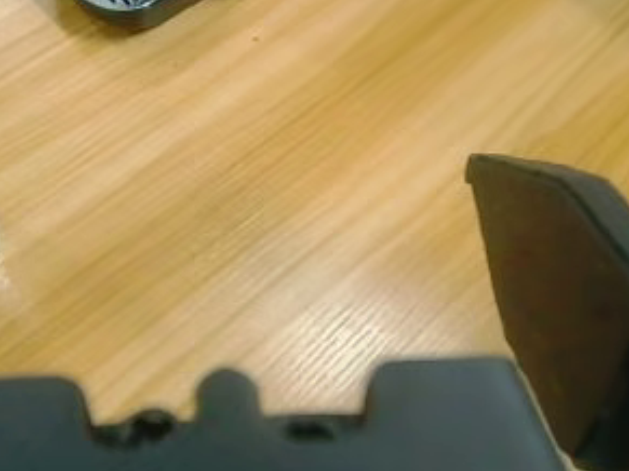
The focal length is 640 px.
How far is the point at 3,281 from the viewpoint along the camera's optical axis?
0.305 m

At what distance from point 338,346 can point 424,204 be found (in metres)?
0.104

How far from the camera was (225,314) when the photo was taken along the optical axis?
33.1 centimetres

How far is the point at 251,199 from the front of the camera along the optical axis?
0.362 metres

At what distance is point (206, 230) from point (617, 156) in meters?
0.270

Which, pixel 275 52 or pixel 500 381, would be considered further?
pixel 275 52

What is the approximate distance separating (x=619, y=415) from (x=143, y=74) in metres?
0.340

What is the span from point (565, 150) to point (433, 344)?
16.4 cm

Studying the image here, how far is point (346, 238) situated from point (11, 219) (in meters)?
0.184

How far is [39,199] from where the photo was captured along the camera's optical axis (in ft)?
1.072

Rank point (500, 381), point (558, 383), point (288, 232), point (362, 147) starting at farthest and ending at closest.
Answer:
1. point (362, 147)
2. point (288, 232)
3. point (558, 383)
4. point (500, 381)

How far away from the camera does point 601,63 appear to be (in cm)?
47.3

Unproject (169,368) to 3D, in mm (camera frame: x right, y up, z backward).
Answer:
(-72, -66, -313)

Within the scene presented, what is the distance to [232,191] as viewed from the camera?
36.0 centimetres

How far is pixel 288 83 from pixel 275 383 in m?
0.186

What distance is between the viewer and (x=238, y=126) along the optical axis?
378mm

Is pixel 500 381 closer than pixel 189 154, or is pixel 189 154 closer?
pixel 500 381

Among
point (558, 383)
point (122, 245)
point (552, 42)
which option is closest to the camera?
point (558, 383)

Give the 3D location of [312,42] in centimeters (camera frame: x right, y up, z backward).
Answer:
(-0.2, 12.4, -41.9)

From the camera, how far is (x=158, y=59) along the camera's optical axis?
382 mm

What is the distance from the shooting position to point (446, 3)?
46.1 centimetres

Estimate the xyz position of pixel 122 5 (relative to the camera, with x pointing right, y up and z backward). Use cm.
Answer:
(-11.1, 13.4, -36.0)

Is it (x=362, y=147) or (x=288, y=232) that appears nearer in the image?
(x=288, y=232)
